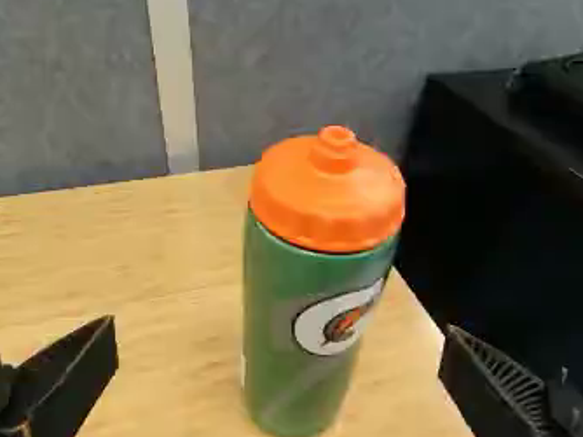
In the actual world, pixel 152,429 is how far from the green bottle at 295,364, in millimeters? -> About 148 mm.
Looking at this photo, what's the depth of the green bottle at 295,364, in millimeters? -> About 226 mm.
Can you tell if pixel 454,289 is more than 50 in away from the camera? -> No.
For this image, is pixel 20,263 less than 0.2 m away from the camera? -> No.
